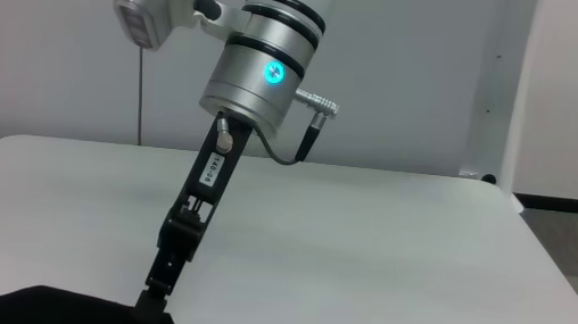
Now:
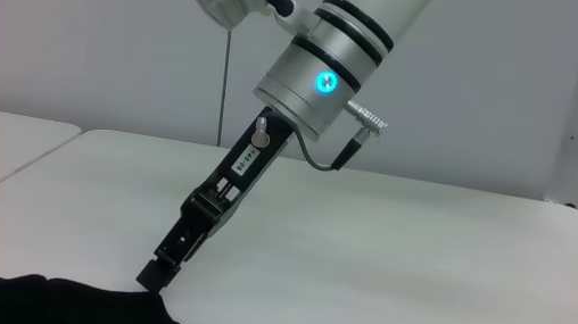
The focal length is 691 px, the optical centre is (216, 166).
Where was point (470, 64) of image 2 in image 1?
[383, 47]
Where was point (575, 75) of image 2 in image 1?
[484, 52]
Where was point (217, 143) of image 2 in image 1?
[139, 142]
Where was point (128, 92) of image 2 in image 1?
[42, 95]
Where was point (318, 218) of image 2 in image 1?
[244, 212]
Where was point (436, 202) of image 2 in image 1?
[359, 187]
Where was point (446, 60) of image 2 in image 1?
[360, 45]
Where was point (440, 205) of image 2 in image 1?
[364, 188]
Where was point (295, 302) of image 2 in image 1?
[222, 302]
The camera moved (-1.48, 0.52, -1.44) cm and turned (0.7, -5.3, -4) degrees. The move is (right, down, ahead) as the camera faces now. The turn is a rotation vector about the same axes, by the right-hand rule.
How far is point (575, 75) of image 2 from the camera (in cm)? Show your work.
Match in image 1: (484, 52)
Lens distortion: small
Without the rotation = (484, 52) rotated by (-0.7, 5.3, 4) degrees = (567, 78)
Disparity in x = 567 − 575 = -8 px, too small to triangulate
Depth by eye ≈ 75.3 cm
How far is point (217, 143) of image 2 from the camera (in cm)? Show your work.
Match in image 1: (139, 142)
Lens distortion: small
Without the rotation = (139, 142) rotated by (-0.7, 5.3, 4) degrees = (205, 148)
Disparity in x = 205 − 217 = -12 px
Pixels from centre = 205 − 216 = -11 px
Depth = (focal length × move right − pixels from centre × move ahead) ÷ disparity = (691 × (-1.48) − (-11) × (-1.44)) ÷ (-12) = (-1022.68 − 15.84) ÷ (-12) = -1038.52 ÷ (-12) = 86.5 cm
